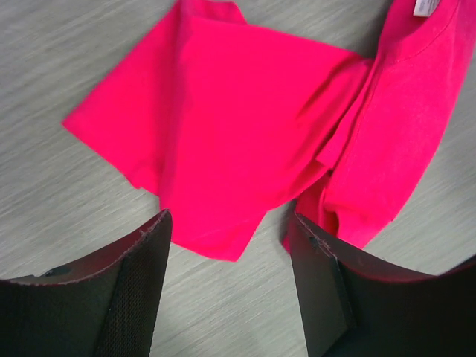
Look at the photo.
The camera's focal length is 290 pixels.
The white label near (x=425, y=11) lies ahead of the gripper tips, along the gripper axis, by 8.7 inches.
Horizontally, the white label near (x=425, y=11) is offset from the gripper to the right.
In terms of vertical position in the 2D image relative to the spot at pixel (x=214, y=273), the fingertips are further up.
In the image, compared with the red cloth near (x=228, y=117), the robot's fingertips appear lower.
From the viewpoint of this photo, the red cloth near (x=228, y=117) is 10.6 inches away.
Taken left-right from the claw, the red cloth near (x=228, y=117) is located 0.2 inches left.
